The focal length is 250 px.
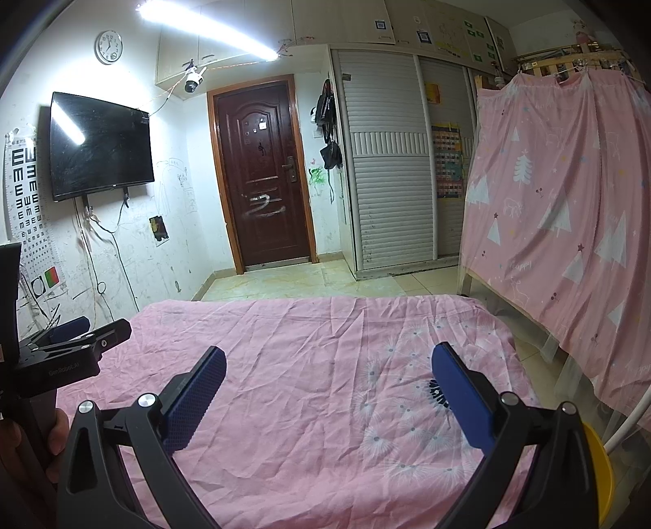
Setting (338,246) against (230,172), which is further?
(338,246)

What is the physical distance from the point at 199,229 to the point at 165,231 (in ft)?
2.328

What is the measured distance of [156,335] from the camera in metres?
0.305

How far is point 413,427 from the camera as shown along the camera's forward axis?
15.7cm

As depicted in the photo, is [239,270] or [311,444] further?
[239,270]

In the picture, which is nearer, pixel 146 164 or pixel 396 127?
pixel 146 164

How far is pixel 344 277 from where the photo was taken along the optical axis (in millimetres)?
2259

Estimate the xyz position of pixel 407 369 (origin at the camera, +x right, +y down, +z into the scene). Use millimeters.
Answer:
(76, 86, 215)

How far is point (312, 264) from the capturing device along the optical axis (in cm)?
263.2

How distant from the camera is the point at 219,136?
2.073 meters

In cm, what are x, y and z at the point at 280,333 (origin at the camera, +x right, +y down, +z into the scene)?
(-5.6, 6.7, 29.5)

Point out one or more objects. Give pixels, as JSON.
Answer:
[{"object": "yellow container", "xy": [598, 468]}]

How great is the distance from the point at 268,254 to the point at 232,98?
1762 mm

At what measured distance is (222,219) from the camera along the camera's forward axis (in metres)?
2.406

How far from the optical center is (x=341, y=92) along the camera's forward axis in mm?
1525

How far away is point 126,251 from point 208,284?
1268 millimetres

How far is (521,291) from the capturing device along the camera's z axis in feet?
3.387

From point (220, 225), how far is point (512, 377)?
2.675m
